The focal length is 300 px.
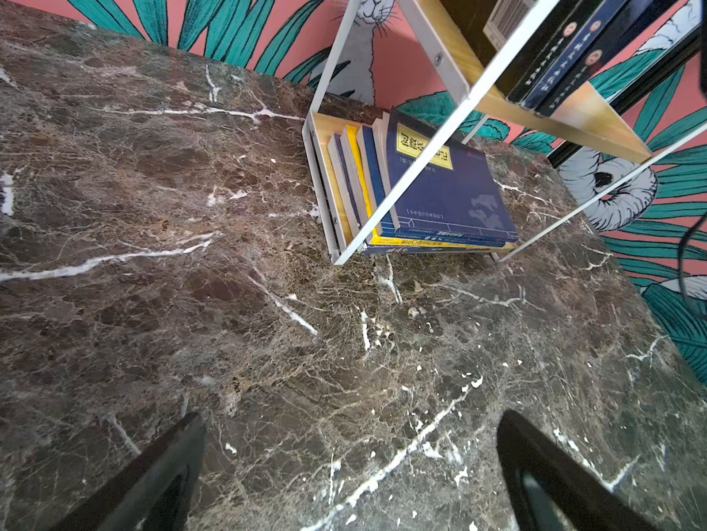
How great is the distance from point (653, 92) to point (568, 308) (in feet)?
1.850

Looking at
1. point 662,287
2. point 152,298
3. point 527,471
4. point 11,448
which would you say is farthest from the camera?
point 662,287

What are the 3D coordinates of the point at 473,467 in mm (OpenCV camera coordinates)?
(116, 183, 297)

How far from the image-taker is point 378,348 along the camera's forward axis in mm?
311

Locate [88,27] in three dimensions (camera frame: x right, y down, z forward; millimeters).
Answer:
(-316, -265, 340)

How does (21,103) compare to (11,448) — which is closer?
(11,448)

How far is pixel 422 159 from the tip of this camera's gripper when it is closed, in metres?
0.175

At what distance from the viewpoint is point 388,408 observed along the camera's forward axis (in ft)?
0.941

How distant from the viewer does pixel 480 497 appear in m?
0.286

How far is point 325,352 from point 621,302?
0.625m

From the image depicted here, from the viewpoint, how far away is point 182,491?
0.276 feet

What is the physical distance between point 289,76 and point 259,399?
44.8 centimetres

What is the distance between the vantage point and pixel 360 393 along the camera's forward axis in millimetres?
282

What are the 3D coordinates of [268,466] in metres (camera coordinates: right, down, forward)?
(-0.064, 0.139, 0.225)

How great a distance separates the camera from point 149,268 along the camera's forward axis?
25.1cm

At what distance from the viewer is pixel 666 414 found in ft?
1.559

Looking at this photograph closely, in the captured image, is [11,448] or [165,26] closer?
[11,448]

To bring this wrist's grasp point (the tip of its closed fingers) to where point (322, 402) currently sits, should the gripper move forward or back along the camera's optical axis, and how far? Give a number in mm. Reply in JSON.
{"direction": "forward", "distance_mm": 167}

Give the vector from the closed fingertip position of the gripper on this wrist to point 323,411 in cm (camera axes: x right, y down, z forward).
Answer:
(-2.4, 6.9, 16.4)

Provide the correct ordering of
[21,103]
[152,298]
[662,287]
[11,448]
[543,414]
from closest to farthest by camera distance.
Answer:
[11,448] < [152,298] < [21,103] < [543,414] < [662,287]

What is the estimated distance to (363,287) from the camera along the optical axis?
339 millimetres

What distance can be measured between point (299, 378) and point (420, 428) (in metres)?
0.127

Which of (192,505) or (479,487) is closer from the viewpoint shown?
(192,505)

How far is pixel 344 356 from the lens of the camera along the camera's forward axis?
0.291 m

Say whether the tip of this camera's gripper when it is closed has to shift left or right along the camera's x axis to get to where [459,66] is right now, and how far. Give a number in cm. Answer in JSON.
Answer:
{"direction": "right", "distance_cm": 6.9}

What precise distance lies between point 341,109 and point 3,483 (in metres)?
0.507

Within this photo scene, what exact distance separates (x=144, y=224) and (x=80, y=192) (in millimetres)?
56
